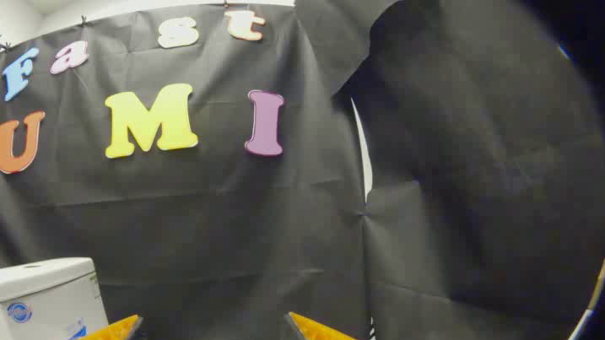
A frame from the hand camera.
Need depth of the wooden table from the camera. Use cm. not found
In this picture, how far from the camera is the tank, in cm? 20.9 cm
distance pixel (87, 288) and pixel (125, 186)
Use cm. 45.0 cm
